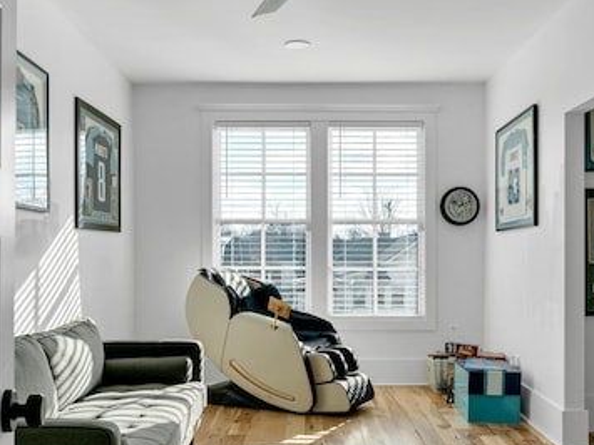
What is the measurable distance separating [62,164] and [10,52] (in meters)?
3.45

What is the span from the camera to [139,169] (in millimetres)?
6346

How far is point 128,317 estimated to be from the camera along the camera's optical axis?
605 cm

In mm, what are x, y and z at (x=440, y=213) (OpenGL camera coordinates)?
(1293, 79, -6260)

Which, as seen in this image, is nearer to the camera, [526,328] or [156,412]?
[156,412]

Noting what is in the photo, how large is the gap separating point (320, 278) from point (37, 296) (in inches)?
112

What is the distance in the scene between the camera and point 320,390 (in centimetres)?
504

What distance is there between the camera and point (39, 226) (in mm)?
4098

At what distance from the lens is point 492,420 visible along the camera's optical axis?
4.86 m

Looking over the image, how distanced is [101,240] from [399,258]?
8.55 ft

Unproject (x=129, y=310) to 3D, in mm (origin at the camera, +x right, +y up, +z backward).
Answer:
(-1454, -770, -6120)

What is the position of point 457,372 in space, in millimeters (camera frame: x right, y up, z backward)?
(1222, -1139, -5233)

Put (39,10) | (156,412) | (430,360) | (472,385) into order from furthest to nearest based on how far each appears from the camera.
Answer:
(430,360) → (472,385) → (39,10) → (156,412)

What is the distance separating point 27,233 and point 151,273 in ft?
7.84

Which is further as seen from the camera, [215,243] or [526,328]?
[215,243]

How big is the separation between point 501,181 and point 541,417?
198 centimetres

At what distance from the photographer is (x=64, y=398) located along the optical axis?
333cm

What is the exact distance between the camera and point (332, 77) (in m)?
6.10

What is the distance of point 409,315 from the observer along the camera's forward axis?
6.26 m

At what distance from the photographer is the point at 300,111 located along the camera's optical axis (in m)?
6.32

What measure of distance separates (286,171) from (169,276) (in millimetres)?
1411

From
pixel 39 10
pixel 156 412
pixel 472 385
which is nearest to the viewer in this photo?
pixel 156 412
